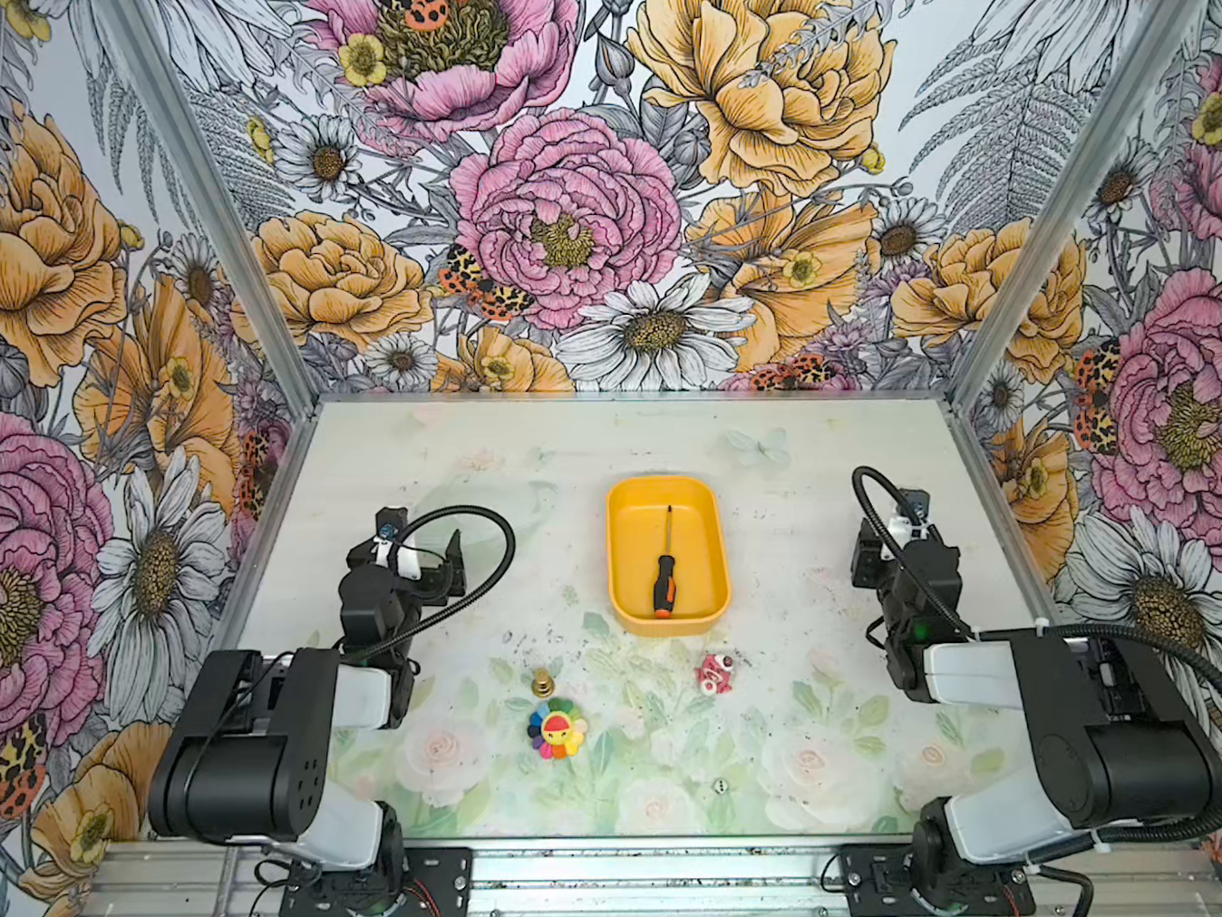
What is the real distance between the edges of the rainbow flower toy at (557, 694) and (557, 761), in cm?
7.7
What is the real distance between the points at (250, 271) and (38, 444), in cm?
44.6
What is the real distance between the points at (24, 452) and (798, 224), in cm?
98.4
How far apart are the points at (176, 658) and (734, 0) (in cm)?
108.3
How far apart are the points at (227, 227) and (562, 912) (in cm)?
98.8
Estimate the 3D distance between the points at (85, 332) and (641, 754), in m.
0.795
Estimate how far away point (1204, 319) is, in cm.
77.7
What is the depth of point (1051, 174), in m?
0.967
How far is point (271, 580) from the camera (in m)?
1.006
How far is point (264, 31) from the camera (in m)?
0.825
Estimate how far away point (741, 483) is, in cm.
112.1
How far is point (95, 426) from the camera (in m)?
0.763
